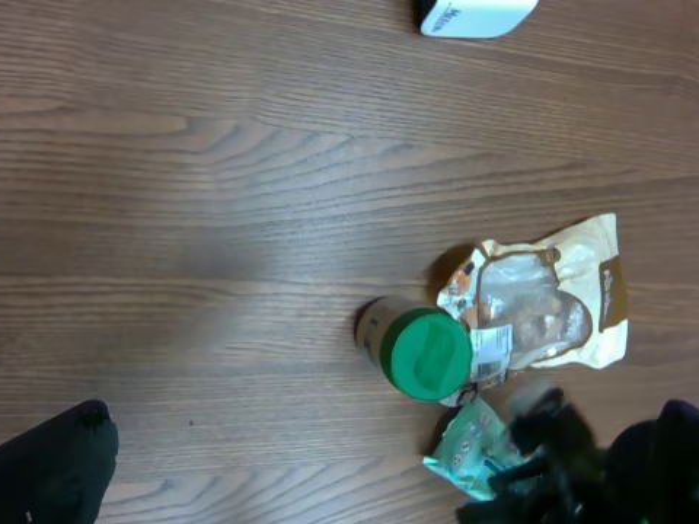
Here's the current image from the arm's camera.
<question>Is the tan pouch located at (551,297) nearer the camera than point (109,251), or is it the reverse?</question>
<answer>point (109,251)</answer>
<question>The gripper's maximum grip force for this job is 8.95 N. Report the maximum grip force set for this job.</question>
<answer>The maximum grip force is 8.95 N.</answer>
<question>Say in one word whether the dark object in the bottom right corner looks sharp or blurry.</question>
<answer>Blurry</answer>
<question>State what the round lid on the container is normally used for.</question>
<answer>It is used to close the container and keep its contents inside.</answer>
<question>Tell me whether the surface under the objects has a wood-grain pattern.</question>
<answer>Yes, the surface has a wood-grain pattern.</answer>
